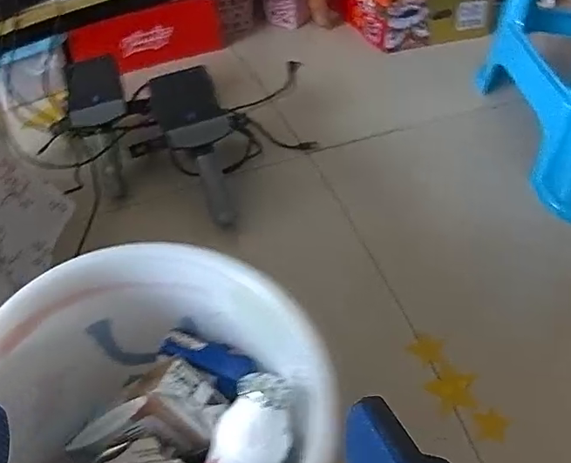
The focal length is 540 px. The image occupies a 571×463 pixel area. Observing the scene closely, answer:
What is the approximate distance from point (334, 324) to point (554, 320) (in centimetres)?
28.8

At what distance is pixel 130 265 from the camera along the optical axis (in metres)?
0.29

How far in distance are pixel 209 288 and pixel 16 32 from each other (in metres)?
0.72

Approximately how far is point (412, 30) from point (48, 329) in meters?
0.90

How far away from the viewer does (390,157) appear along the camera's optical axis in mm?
795

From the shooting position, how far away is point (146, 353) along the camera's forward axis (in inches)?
13.74

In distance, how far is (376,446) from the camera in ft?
0.33

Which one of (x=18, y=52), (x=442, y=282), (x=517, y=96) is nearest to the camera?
(x=442, y=282)

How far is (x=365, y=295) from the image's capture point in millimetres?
639

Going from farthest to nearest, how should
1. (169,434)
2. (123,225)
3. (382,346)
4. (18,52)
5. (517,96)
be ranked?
1. (517,96)
2. (18,52)
3. (123,225)
4. (382,346)
5. (169,434)

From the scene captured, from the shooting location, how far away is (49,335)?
0.28 meters

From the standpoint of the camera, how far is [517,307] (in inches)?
24.65

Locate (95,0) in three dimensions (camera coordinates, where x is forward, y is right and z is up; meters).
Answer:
(0.770, -0.289, 0.379)

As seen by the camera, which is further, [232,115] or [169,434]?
[232,115]

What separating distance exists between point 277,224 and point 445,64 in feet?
1.69

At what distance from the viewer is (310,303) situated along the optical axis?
0.63 m

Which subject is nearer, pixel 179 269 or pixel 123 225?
pixel 179 269

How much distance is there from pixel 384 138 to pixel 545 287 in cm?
33.4

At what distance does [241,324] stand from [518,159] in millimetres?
658

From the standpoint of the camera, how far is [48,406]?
11.76 inches

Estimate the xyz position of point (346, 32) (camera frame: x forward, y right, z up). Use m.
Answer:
(1.039, 0.135, 0.402)

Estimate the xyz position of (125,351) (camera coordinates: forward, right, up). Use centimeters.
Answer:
(34.0, -10.6, -8.0)

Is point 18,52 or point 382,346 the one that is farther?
point 18,52
